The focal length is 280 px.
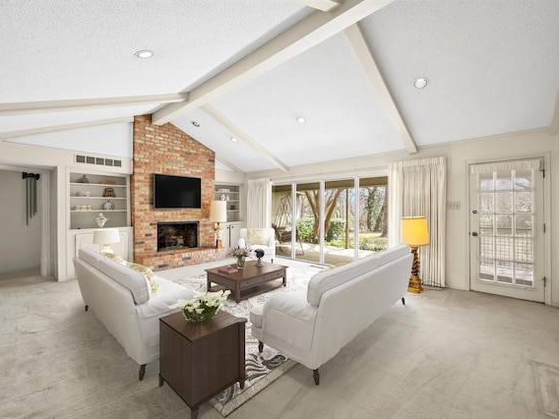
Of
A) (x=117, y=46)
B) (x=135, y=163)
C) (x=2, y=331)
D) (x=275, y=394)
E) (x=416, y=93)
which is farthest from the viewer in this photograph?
(x=135, y=163)

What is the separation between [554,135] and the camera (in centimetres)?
380

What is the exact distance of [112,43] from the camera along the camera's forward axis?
2.42 metres

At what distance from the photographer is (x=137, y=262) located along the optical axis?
574cm

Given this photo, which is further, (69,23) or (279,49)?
(279,49)

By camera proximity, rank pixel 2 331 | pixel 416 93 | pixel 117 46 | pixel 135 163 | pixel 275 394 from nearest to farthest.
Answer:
pixel 275 394, pixel 117 46, pixel 2 331, pixel 416 93, pixel 135 163

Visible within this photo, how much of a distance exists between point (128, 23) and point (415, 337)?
12.7ft

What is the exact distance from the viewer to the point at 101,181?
239 inches

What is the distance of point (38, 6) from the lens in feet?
5.83

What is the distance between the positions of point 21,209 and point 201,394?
650cm

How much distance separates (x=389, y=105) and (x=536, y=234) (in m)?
2.78

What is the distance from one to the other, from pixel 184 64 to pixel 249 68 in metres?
0.76

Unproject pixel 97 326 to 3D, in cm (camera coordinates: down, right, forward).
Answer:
(129, -202, 311)

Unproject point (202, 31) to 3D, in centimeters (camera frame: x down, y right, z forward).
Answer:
(-168, -73, 265)

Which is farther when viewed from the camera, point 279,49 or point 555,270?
point 555,270

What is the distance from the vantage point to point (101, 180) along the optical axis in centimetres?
609

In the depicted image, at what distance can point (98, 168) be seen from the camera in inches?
219

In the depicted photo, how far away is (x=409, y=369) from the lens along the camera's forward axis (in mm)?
2305

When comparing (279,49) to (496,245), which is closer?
(279,49)

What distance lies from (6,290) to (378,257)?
5596 millimetres

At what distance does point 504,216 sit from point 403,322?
2477mm

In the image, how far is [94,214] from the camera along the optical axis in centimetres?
591

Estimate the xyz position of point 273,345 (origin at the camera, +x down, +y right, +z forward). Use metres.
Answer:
(1.16, -0.05, 2.38)
